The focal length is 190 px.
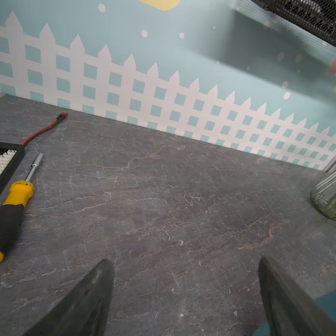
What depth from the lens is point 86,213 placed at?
0.982ft

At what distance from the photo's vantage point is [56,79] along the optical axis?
0.492 meters

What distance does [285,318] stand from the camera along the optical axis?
0.225 feet

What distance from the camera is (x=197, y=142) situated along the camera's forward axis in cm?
56.9

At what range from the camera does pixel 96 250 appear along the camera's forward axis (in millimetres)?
265

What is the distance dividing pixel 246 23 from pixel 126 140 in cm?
40.9

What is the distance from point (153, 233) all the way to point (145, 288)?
7.6 centimetres

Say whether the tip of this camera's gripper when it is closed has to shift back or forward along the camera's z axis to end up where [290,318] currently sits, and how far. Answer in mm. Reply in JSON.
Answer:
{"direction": "back", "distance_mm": 31}

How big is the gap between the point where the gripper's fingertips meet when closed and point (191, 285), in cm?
19.7

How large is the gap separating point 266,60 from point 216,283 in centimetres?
53.9

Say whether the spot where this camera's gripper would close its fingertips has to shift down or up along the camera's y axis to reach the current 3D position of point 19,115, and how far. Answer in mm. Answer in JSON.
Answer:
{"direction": "up", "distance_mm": 153}

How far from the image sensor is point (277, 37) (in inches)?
18.44

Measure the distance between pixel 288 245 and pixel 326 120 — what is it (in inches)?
20.82

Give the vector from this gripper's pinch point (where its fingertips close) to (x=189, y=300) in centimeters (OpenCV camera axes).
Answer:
(2.1, 11.3, 15.1)

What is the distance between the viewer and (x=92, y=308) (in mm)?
82

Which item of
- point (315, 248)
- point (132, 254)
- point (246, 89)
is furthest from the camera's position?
point (246, 89)

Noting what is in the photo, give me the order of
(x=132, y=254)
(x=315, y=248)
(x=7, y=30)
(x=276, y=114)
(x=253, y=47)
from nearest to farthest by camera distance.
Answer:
(x=132, y=254) < (x=315, y=248) < (x=7, y=30) < (x=253, y=47) < (x=276, y=114)

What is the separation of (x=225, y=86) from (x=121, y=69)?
29.1 centimetres

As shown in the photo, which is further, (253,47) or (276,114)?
(276,114)

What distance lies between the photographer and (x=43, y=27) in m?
0.428

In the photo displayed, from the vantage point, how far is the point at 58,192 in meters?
0.313

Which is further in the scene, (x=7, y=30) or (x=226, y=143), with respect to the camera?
(x=226, y=143)

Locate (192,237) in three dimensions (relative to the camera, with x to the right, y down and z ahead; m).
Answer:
(0.043, 0.110, 0.318)

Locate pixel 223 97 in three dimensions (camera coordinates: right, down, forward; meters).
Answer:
(0.169, -0.202, 0.553)

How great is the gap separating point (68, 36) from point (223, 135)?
48.9cm

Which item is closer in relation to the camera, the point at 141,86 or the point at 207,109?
the point at 141,86

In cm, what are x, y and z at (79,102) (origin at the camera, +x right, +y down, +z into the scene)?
(-23.5, -16.7, 52.7)
